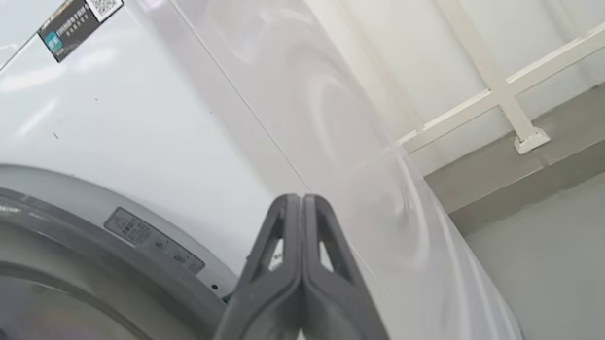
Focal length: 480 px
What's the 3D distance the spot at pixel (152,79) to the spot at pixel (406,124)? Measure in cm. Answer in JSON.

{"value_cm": 92.1}

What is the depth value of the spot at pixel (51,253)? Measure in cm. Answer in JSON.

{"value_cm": 31.1}

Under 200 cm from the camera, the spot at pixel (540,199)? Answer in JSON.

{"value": true}

